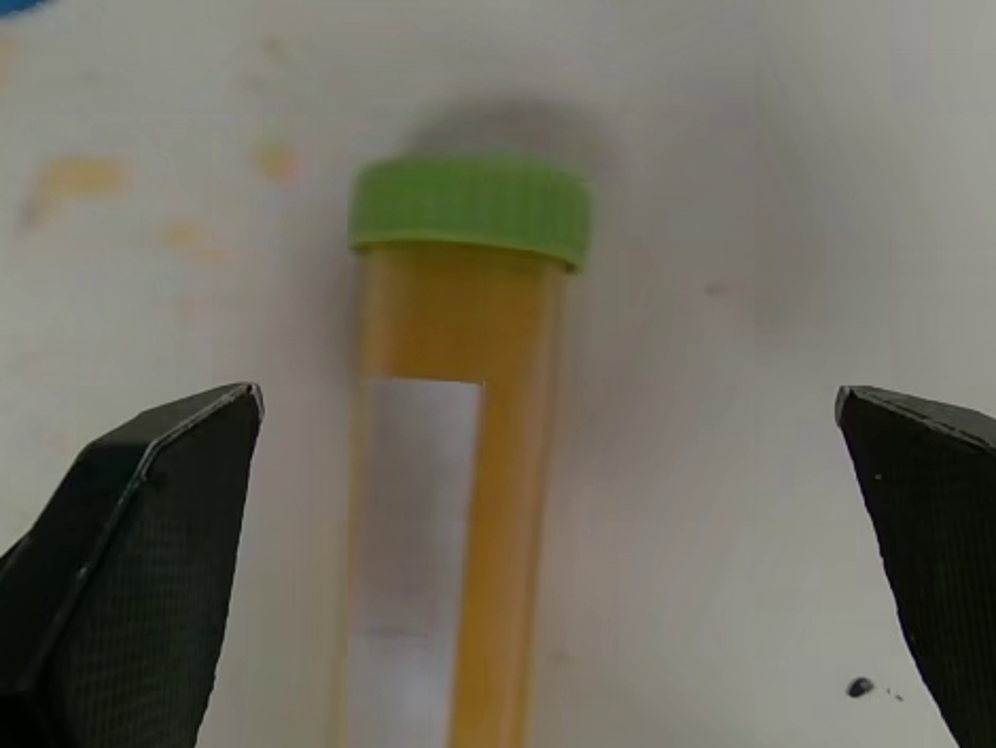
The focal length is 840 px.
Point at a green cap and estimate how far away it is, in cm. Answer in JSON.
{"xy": [522, 204], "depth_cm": 11.7}
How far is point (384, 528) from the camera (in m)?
0.12
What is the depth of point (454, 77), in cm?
14.7
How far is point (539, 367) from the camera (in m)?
0.12
